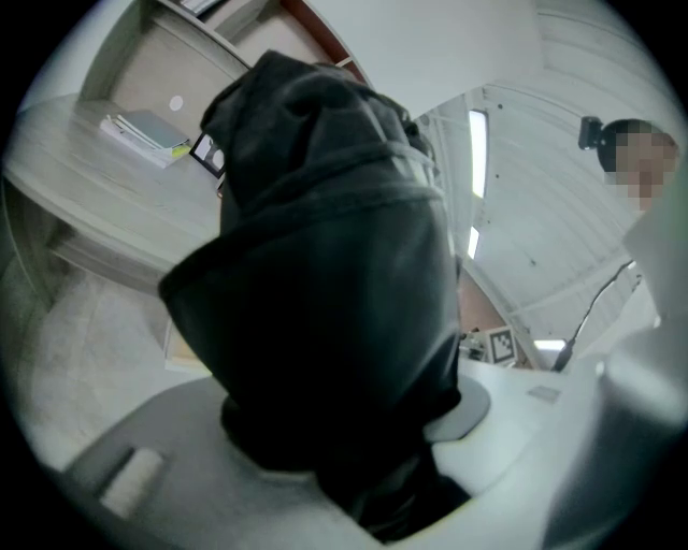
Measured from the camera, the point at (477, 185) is 172.9 centimeters away.
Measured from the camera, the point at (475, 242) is 301.5 centimeters away.
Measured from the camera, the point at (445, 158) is 233.5 centimeters away.
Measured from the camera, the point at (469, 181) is 231.8 centimeters away.
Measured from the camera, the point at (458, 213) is 341.8 centimeters away.
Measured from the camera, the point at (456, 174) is 249.8 centimeters away.
